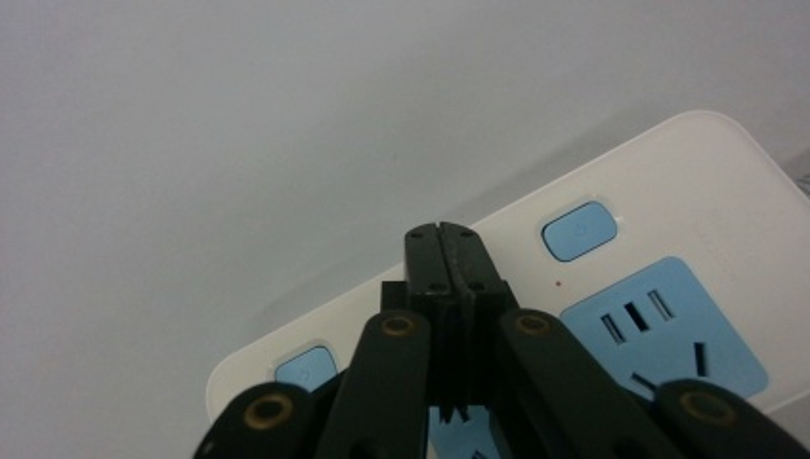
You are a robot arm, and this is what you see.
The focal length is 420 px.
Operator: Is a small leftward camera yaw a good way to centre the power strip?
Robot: No.
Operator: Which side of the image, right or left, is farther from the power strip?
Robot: Left.
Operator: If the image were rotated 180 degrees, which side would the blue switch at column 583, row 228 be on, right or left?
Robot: Left.
